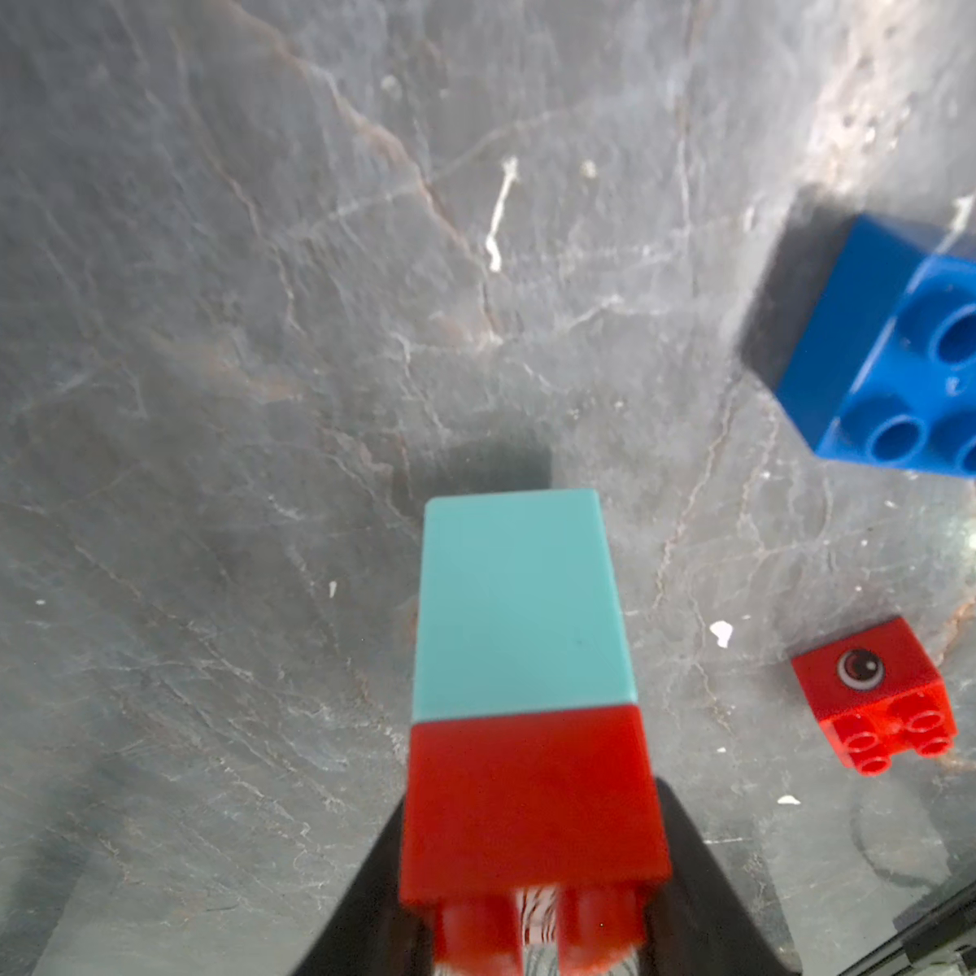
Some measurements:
[INFO] the light blue block located at x=521, y=638 breadth: 0.031 metres
[INFO] distance camera to the light blue block located at x=521, y=638: 0.081 metres
